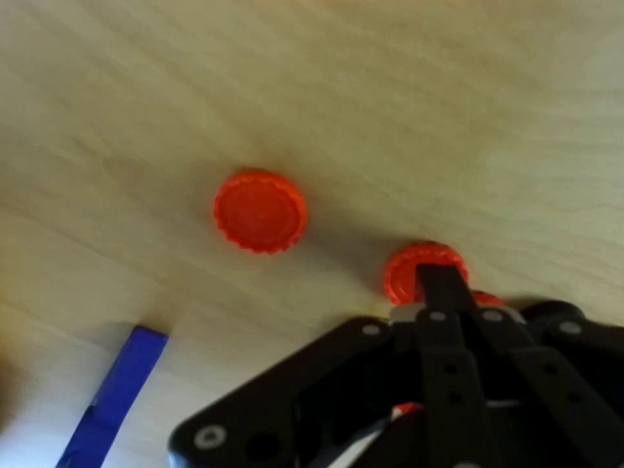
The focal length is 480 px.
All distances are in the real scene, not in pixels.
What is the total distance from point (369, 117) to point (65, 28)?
0.090 metres

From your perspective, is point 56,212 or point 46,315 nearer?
point 56,212

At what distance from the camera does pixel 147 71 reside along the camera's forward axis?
14.7cm

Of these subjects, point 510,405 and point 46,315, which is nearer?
point 510,405

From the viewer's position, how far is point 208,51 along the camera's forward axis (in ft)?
0.462

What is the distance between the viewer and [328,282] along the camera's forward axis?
0.188 meters

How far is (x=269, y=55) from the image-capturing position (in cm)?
13.9

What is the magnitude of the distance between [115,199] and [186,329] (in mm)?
67

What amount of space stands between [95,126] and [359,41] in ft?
0.290

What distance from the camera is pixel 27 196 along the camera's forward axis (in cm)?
17.9

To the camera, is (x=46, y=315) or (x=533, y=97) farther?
(x=46, y=315)

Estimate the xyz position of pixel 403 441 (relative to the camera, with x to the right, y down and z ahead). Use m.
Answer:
(0.017, 0.038, 0.085)

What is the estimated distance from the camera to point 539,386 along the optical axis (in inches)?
3.48

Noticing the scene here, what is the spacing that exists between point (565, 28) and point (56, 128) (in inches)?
6.17

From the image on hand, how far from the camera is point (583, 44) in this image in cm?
12.7

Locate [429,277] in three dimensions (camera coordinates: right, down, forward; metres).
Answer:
(0.039, 0.014, 0.152)

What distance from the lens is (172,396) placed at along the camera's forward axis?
24.2 cm

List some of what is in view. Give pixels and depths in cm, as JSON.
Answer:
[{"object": "red disc", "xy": [400, 276], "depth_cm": 17.2}]
